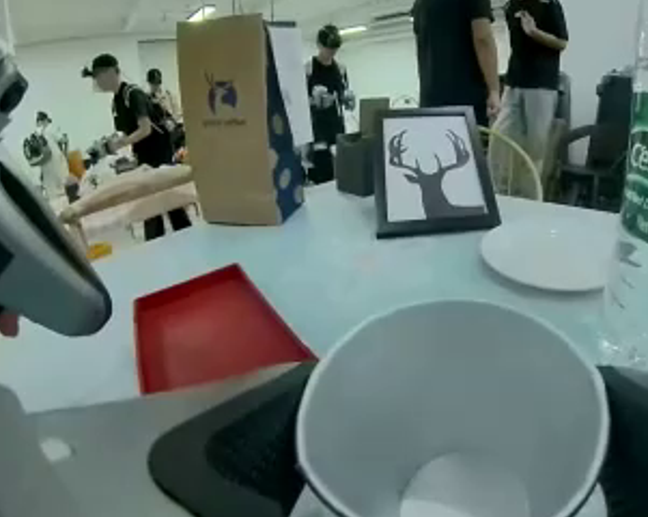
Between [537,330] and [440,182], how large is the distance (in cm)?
32.8

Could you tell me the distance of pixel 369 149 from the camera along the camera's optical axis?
0.516 meters

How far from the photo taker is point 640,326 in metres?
0.106

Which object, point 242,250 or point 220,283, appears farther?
point 242,250

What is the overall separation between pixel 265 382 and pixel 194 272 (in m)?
0.316

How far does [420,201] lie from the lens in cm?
37.5

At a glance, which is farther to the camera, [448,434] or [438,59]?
[438,59]

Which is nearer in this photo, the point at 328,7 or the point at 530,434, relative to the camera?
the point at 530,434

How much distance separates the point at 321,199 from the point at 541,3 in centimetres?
193.7

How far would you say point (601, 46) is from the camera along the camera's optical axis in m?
1.562

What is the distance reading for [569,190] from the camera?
1746 millimetres

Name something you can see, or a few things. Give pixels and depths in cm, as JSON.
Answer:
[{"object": "empty cup", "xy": [451, 466], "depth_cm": 11.5}]

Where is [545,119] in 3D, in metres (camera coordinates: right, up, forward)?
(1.291, 0.851, 1.528)

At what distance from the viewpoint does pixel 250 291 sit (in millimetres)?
308

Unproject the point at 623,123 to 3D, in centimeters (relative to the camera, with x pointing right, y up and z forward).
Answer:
(183.5, 85.3, 134.1)

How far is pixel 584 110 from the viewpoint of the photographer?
6.064 feet

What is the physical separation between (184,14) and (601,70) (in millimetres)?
5569

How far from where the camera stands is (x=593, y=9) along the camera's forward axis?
1.506m
